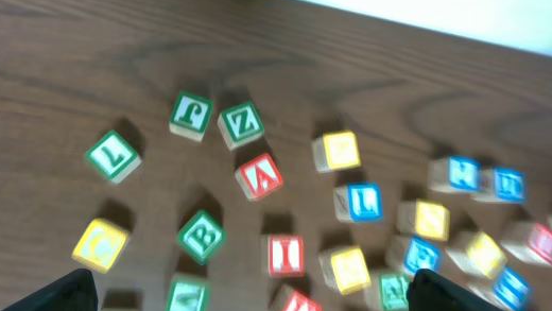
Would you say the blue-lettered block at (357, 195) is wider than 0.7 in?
Yep

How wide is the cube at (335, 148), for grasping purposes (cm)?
4.0

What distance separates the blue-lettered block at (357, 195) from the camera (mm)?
306

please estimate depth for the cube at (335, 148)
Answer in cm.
30.8

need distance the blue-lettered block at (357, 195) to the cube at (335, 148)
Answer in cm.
4.6

